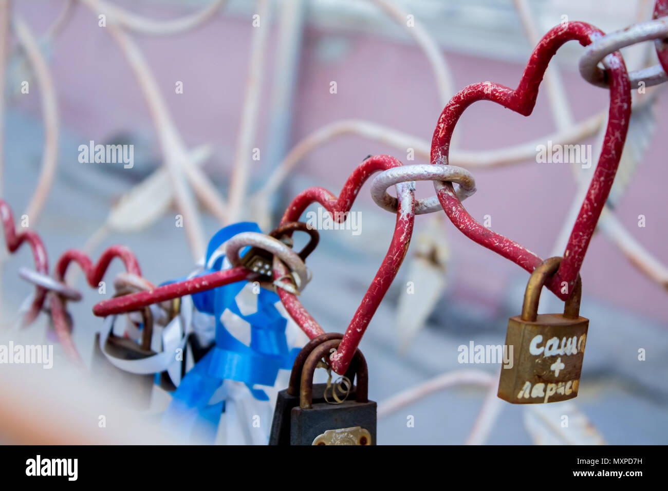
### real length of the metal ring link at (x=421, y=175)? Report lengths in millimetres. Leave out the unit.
50

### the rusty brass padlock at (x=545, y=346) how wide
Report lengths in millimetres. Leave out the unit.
37

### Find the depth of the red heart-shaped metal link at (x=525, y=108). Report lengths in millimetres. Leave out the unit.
421

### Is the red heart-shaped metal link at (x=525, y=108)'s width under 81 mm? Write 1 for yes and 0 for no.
0

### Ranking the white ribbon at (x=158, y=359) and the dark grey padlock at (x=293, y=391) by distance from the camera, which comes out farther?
white ribbon

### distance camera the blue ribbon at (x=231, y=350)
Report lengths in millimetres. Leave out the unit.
567

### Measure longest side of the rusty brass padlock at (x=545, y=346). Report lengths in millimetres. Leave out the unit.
69

